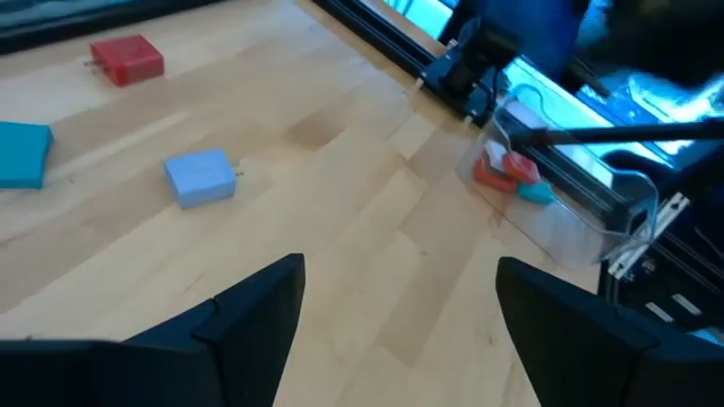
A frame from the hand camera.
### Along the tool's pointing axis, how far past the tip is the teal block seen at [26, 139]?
22.5 cm.

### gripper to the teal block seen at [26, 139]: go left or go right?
Left.

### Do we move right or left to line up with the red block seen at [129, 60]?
Left.

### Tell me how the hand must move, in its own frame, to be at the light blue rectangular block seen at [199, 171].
17.3 cm left / 3.3 cm down / 25.0 cm forward.

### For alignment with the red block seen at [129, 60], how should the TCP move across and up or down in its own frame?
27.2 cm left / 7.1 cm up.

